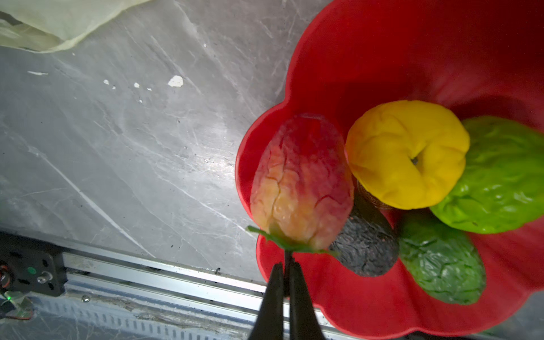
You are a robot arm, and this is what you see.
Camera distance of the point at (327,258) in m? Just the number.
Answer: 0.184
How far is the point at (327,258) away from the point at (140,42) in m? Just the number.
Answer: 0.240
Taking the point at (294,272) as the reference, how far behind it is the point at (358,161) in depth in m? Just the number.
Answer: 0.038
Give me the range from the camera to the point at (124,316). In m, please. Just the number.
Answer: 0.257
